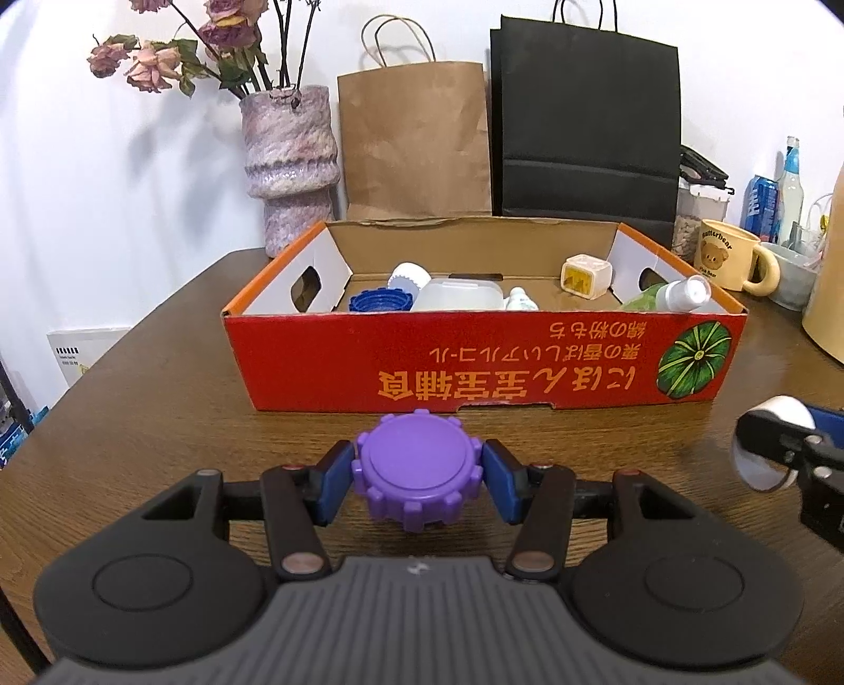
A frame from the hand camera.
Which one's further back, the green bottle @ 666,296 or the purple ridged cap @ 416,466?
The green bottle.
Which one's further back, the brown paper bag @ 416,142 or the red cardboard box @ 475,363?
The brown paper bag.
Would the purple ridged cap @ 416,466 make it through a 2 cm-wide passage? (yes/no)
No.
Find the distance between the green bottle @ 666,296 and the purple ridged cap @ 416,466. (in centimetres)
About 17.3 cm.
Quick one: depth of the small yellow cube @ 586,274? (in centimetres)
About 36.2 cm.
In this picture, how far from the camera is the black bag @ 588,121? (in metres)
About 0.402 m.
